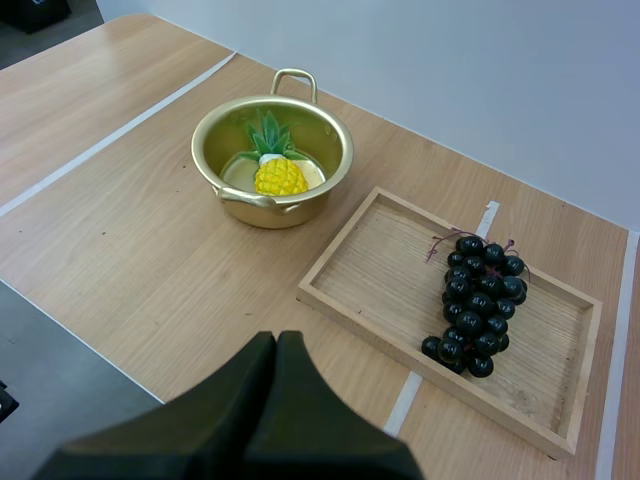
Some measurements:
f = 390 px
If you measured straight from the spot at (x=149, y=285) to the spot at (x=25, y=338) with a ruler, what would you get? (Unit: mm) 909
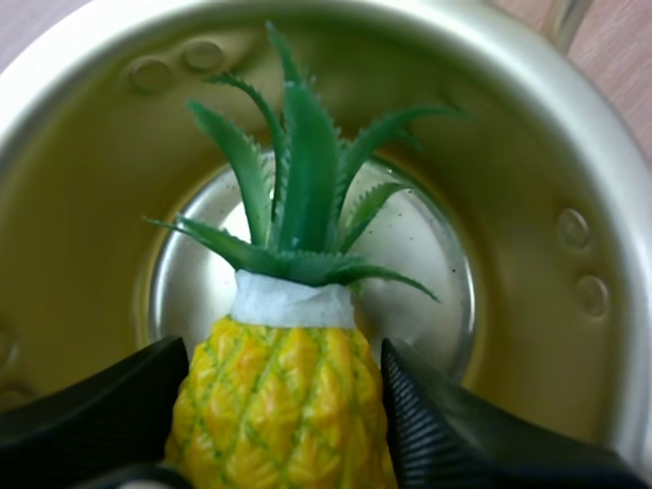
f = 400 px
If you measured straight from the spot at (x=586, y=158) to the spot at (x=230, y=26) with a ruler, what would you get? (Unit: mm) 80
